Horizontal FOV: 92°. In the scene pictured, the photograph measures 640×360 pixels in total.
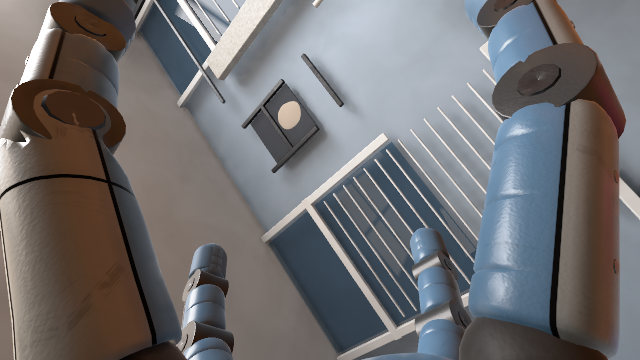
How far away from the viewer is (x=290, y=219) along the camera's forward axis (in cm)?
209.5

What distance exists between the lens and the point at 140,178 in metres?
1.828

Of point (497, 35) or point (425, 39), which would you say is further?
point (425, 39)

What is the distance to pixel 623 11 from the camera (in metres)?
1.280

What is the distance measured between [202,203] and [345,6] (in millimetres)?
1517

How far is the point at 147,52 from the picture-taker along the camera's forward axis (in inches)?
104.27

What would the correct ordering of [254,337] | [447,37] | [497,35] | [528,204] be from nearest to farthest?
[528,204], [497,35], [447,37], [254,337]

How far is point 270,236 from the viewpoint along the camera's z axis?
7.194 feet

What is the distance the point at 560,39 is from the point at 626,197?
5.663 ft

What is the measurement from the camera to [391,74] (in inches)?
68.92

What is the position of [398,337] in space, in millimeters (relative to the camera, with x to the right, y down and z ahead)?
(461, 924, 1818)

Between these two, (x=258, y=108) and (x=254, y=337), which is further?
(x=258, y=108)

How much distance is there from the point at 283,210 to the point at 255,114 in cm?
69.9

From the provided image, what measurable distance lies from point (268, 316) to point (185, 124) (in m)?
1.558

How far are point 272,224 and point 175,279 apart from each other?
799 mm

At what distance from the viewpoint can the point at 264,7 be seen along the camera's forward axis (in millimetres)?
1914

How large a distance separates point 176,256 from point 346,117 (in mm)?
1257

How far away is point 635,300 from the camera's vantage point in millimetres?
1358

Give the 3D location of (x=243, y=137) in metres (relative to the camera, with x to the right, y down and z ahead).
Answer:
(-0.570, -0.317, 2.310)

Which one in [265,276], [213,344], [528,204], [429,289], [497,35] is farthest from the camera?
[265,276]

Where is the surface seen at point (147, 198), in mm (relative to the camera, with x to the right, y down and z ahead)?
(-990, 106, 1779)

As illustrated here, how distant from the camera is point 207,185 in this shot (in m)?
2.179
